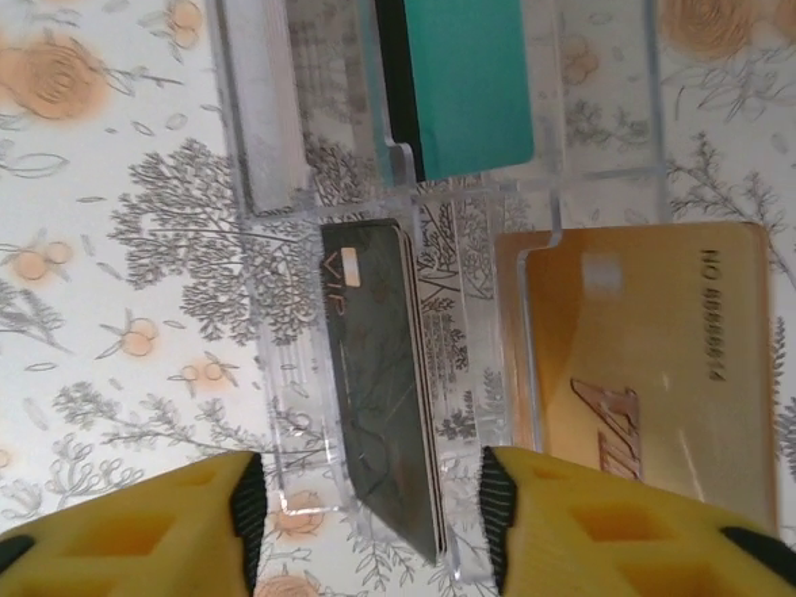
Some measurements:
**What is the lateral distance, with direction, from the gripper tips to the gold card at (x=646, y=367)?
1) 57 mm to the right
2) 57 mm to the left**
1) 57 mm to the right

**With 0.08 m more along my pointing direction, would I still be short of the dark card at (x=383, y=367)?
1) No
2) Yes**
1) No

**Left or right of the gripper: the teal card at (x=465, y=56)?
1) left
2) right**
2) right

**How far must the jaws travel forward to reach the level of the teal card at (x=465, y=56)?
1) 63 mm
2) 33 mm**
1) 63 mm

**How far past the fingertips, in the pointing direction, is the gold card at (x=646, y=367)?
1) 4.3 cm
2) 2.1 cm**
2) 2.1 cm

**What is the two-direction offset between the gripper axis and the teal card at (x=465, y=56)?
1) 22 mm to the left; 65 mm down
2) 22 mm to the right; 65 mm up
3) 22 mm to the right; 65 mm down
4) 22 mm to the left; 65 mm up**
2) 22 mm to the right; 65 mm up

